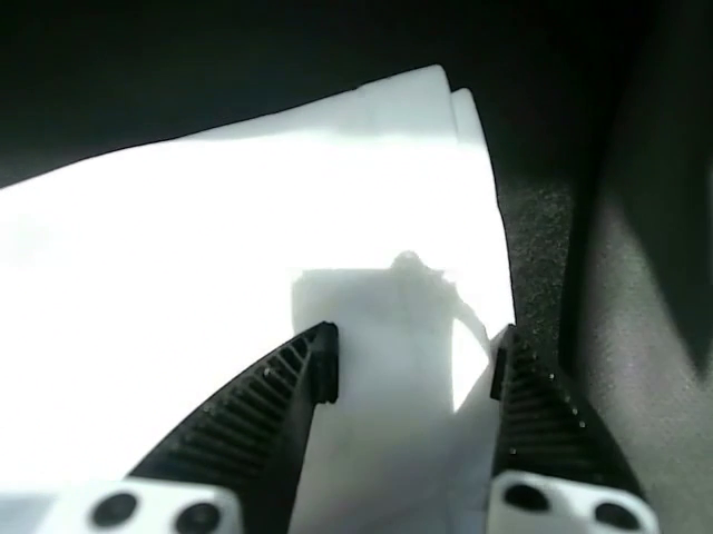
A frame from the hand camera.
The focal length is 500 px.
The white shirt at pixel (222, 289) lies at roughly 13.4 cm from the camera.
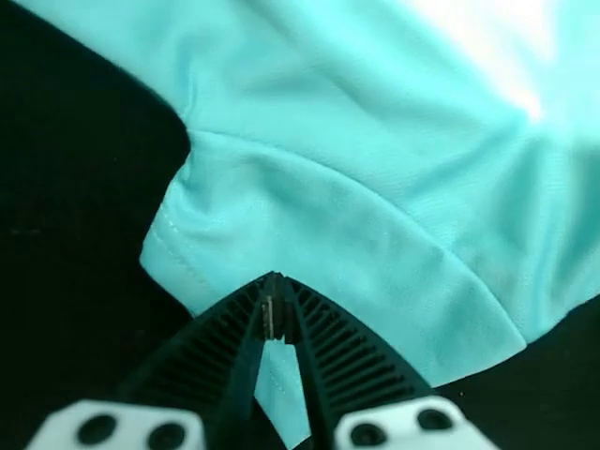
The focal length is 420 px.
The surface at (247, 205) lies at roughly 14.8 cm from the camera.
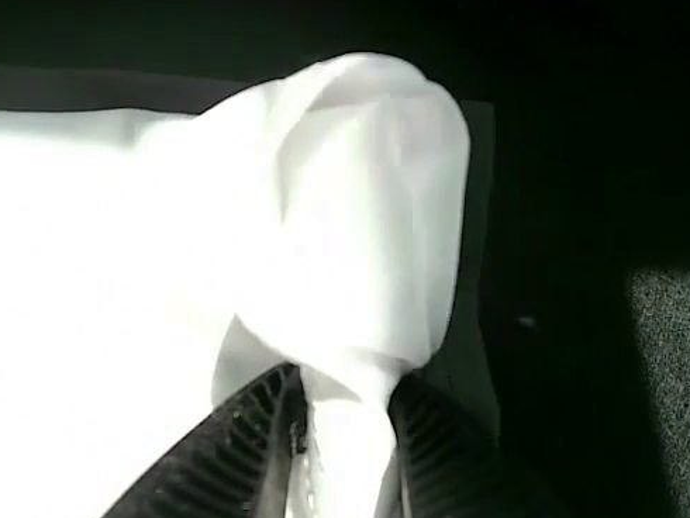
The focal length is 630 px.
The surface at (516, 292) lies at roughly 21.6 cm from the camera.
